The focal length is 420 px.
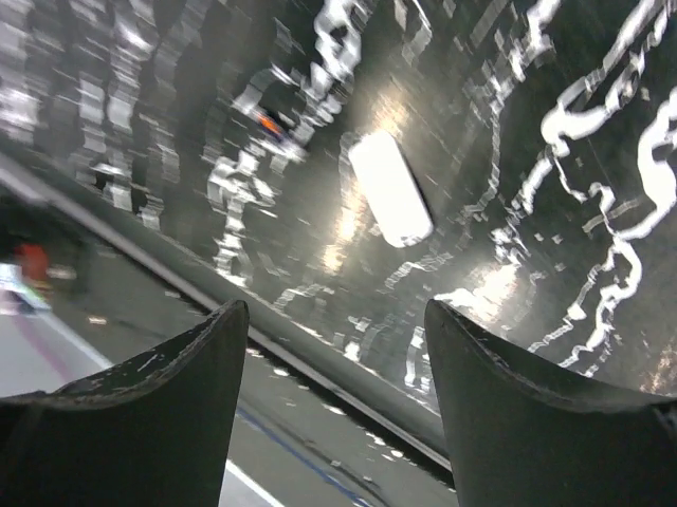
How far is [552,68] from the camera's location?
18.8 cm

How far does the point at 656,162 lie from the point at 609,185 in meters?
0.02

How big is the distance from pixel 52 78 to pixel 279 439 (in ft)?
1.15

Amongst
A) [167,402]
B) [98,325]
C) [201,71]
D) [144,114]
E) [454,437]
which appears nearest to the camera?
[167,402]

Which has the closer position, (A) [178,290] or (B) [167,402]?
(B) [167,402]

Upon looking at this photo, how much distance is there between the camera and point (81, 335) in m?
0.41

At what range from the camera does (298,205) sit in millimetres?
266

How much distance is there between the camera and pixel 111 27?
0.30 meters

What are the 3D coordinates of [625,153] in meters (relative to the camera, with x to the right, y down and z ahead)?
(0.127, -0.047, 0.184)

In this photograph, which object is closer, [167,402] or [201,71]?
[167,402]

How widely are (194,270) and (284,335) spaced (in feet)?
0.30

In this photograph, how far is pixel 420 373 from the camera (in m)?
0.26

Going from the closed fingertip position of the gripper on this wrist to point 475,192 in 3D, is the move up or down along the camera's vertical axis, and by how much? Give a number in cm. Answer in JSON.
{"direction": "up", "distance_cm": 5.4}

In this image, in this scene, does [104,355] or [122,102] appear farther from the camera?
[104,355]

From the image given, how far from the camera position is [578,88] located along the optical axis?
18.5cm

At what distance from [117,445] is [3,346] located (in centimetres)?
58.3

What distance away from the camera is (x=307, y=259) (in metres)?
0.27

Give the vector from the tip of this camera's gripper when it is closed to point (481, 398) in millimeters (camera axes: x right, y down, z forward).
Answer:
(32, 12, -58)

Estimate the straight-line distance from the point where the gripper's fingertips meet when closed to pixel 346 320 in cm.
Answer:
12.6

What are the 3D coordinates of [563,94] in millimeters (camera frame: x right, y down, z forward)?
(101, -75, 188)

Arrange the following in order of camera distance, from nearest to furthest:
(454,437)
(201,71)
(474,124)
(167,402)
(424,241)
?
(167,402) < (454,437) < (474,124) < (424,241) < (201,71)

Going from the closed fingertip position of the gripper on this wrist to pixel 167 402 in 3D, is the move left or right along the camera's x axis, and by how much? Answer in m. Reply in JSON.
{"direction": "left", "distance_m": 0.032}

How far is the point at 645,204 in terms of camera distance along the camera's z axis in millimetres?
186

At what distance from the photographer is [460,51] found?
203 millimetres

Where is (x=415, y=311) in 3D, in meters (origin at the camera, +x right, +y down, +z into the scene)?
(0.044, 0.032, 0.249)

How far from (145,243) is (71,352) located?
0.609ft

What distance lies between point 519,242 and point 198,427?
17.8 centimetres
